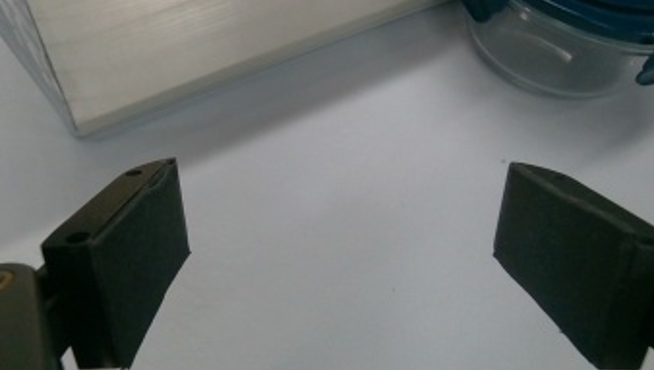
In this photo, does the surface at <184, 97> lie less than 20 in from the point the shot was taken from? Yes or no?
Yes.
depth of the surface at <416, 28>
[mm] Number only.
304
